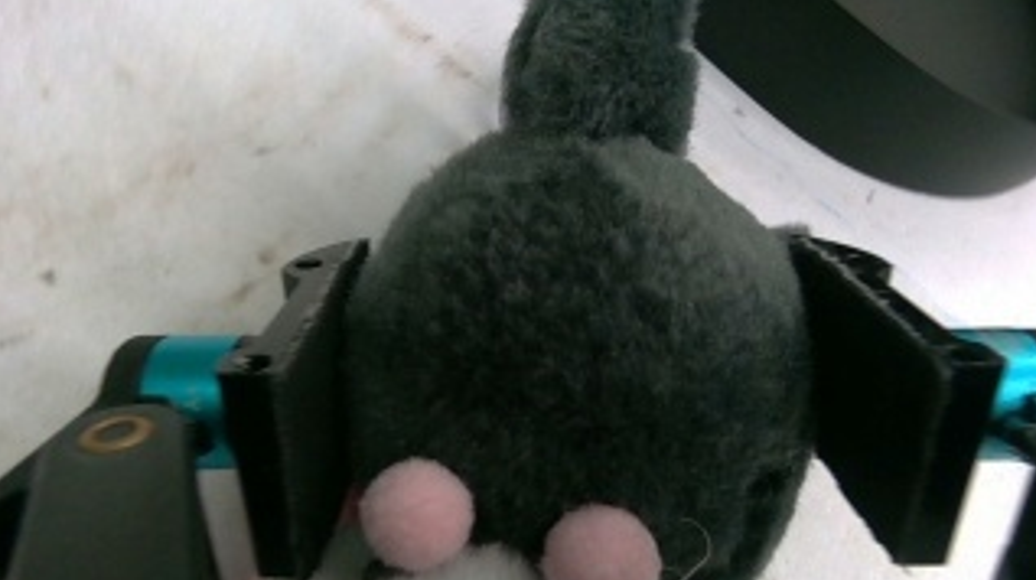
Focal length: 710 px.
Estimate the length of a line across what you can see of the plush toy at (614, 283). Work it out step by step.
True size: about 5.1 cm
Opposite edges: (403, 208), (805, 352)
Size in pixels = sqrt((805 - 403)^2 + (352 - 208)^2) = 427 px
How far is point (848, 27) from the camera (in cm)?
14.1
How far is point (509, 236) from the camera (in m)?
0.077
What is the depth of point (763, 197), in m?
0.155
